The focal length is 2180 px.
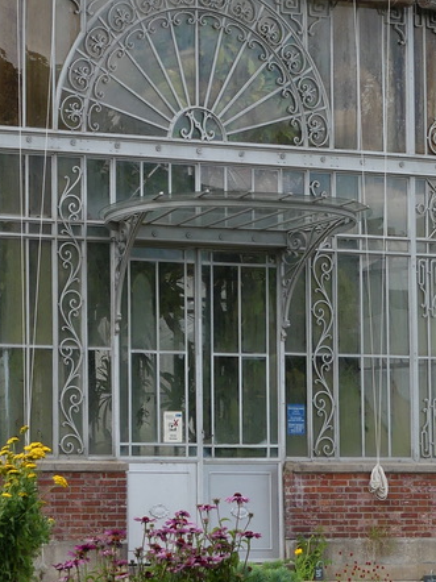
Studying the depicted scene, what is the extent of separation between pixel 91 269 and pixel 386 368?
4.71 metres

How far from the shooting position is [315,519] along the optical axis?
95.6 ft

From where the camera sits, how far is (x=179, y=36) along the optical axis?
2881cm

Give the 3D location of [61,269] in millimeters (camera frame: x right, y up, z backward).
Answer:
(-1976, 273, -27507)

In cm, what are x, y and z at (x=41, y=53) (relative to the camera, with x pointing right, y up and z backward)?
(-225, 304, -2774)

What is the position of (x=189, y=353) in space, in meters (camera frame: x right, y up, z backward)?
(-0.38, -0.81, -28.50)

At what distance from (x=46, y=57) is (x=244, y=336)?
4560 millimetres

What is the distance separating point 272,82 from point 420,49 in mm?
2513

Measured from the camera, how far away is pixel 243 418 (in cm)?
2890

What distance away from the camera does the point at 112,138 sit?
92.2 ft

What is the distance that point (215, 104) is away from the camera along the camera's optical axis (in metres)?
29.0

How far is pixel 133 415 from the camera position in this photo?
2798cm

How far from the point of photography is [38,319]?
2731 centimetres

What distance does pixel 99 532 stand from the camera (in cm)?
2721

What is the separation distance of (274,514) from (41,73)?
6592 mm

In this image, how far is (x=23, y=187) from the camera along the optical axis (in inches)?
1078

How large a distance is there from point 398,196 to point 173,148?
11.8 feet

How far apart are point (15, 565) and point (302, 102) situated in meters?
12.4
